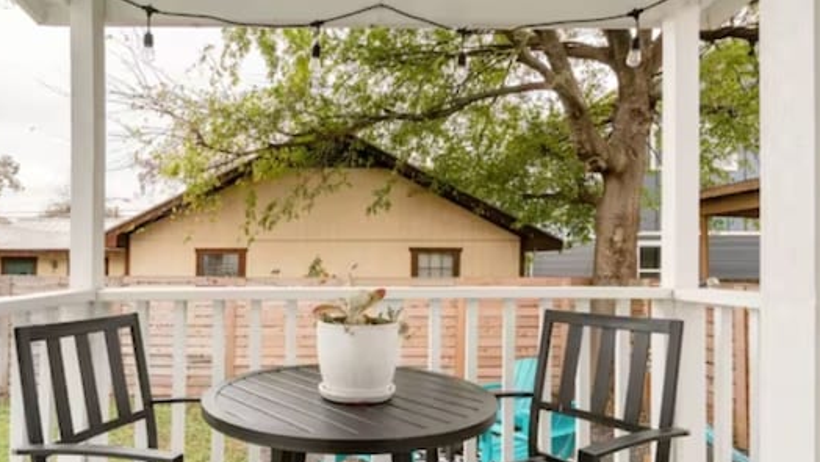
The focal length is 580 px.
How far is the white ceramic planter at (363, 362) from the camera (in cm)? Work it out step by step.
Edge pixels: (317, 359), (399, 359)
True size ≈ 23.3 cm
Apparent size = 399 − 317 = 82 px
Depth = focal length × true size / apparent size = 580 × 23.3 / 82 = 164.8 cm
